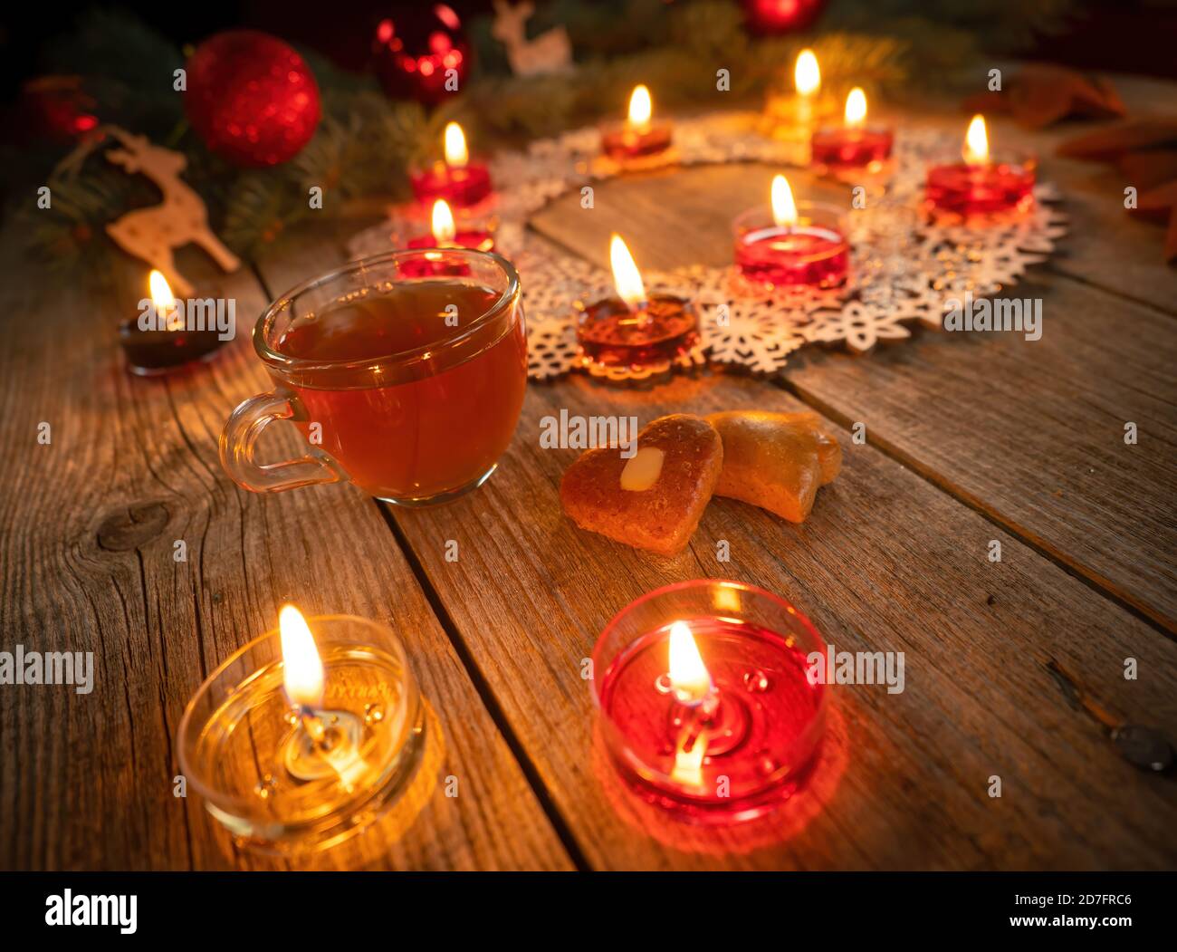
> Determine whether the glass candle holder located at <279, 754> or the surface at <988, 417> is closer to the camera.
[A] the glass candle holder located at <279, 754>
[B] the surface at <988, 417>
[A] the glass candle holder located at <279, 754>
> Determine whether the surface at <28, 626> or the red tealight candle located at <710, 698> is closer to the camera.
[A] the surface at <28, 626>
[B] the red tealight candle located at <710, 698>
[B] the red tealight candle located at <710, 698>
> Tell me the distance from the viewpoint to the surface at <428, 642>.
[A] 11.7 cm
[B] 45.7 cm
[C] 23.1 cm
[D] 90.5 cm
[C] 23.1 cm
> Camera distance of the surface at <1172, 574>?
[A] 10.6 cm
[B] 22.2 cm
[B] 22.2 cm
